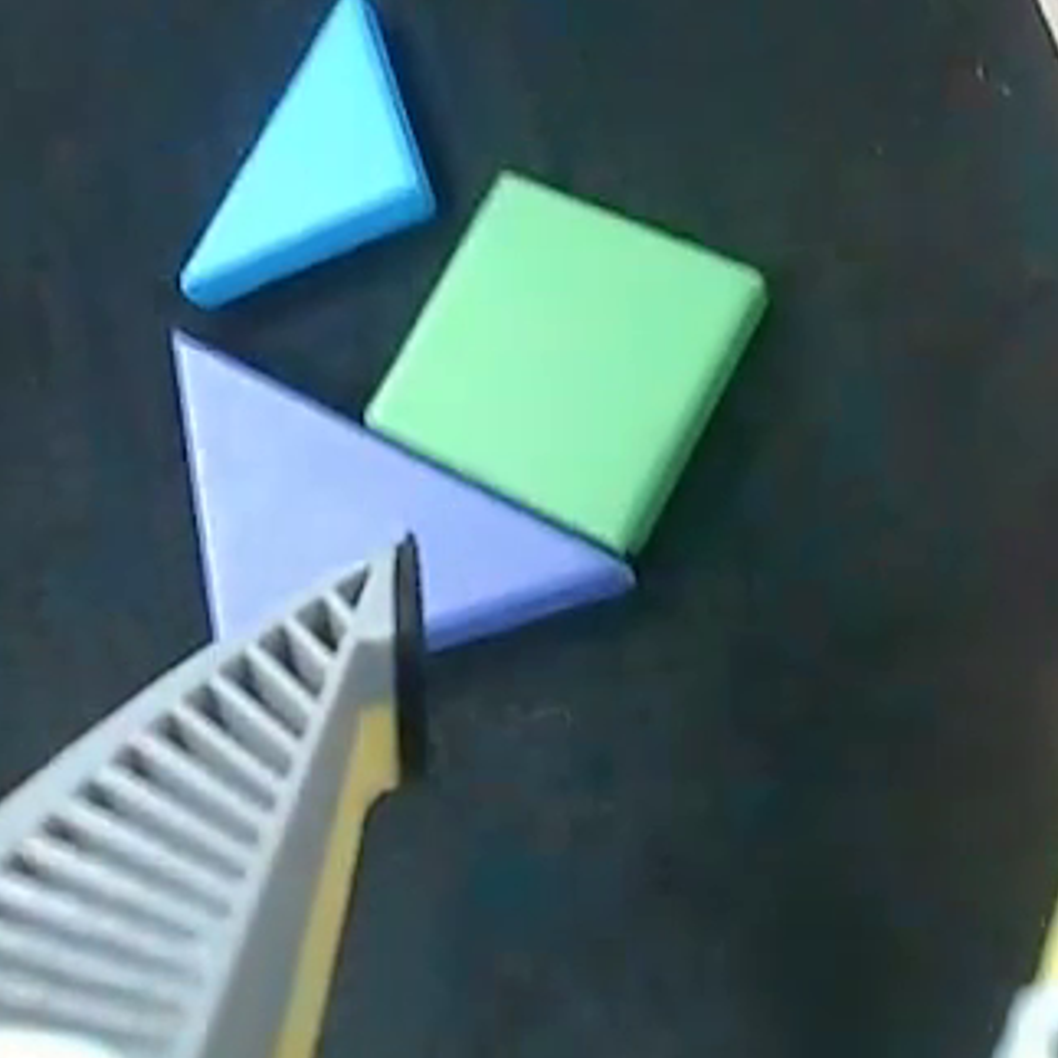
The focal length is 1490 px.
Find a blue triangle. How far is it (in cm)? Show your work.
Position in the image: (316, 162)
Endpoints: (259, 136), (418, 228)
Span in the image = √((418 − 259)² + (228 − 136)²) = 184 px
Real span ≈ 2.3 cm
Distance from the camera = focal length × real span ÷ span in the image = 1490 × 2.3 ÷ 184 = 18.6 cm
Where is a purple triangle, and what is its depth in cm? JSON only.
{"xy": [332, 499], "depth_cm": 16.5}
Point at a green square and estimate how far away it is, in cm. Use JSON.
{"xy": [561, 361], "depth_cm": 16.3}
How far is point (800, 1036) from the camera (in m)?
0.142
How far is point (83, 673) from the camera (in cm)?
17.7
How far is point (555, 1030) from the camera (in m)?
0.148
